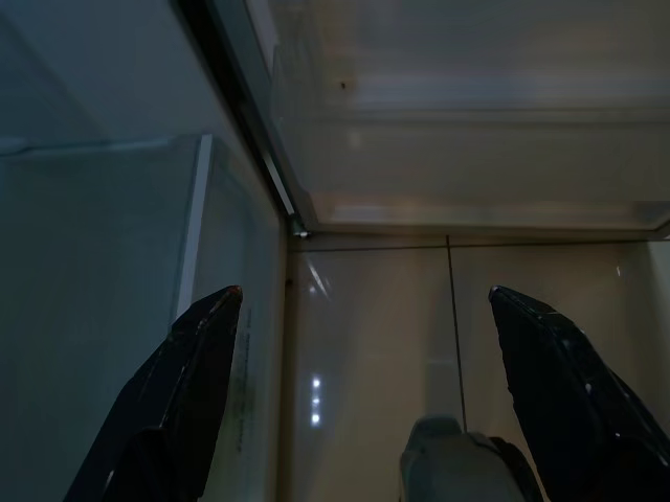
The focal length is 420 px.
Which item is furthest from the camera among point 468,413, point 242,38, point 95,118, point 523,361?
point 468,413

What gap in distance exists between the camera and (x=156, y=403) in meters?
0.069

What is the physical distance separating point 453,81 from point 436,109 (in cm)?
2.6

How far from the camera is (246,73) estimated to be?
333 millimetres

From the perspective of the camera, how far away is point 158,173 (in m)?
0.396

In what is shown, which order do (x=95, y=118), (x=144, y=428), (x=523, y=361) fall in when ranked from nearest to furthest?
(x=144, y=428) → (x=523, y=361) → (x=95, y=118)

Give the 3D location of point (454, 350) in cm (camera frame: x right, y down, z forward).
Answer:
(18.7, 15.6, 65.5)

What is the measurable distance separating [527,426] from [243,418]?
1.389ft

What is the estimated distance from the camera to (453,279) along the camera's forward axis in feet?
2.357

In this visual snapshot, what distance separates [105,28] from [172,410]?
0.338 metres

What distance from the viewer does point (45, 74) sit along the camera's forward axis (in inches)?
13.36

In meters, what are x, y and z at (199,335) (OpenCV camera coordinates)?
(-0.027, 0.017, 0.083)

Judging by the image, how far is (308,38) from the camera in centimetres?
30.8

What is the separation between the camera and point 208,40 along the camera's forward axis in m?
0.327

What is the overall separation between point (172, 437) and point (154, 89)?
0.359 meters

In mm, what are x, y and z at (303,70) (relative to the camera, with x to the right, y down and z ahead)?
(-24, -134, 309)

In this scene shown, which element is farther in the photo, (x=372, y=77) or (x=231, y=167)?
(x=231, y=167)

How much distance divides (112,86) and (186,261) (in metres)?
0.164

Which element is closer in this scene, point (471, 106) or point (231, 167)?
point (471, 106)

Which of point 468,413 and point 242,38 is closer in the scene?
point 242,38

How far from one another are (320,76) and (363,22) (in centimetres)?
5.2

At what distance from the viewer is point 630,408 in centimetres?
6.8

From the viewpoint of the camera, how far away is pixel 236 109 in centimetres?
38.9
